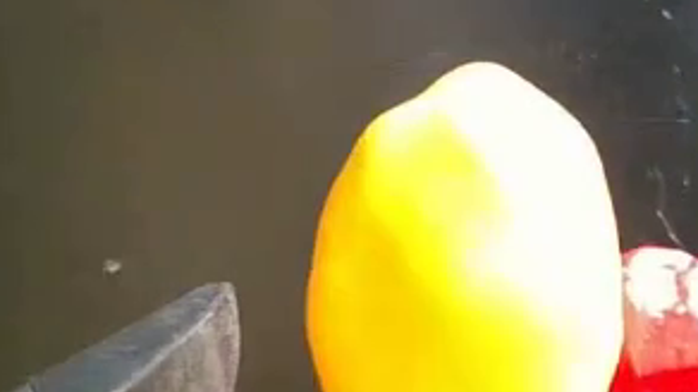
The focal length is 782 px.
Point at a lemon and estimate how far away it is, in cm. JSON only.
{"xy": [464, 283], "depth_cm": 12.3}
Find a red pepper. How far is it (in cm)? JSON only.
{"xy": [668, 340], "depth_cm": 14.9}
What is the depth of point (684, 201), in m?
0.184
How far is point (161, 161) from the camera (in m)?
0.188
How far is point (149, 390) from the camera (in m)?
0.077
